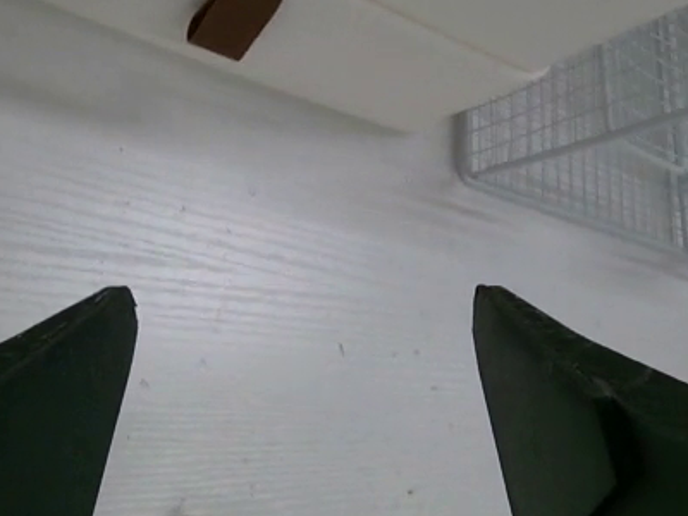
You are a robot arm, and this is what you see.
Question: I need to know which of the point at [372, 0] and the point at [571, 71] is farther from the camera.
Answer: The point at [571, 71]

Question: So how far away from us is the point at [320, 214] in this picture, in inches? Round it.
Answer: 12 inches

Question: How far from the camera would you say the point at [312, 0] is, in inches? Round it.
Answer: 9 inches

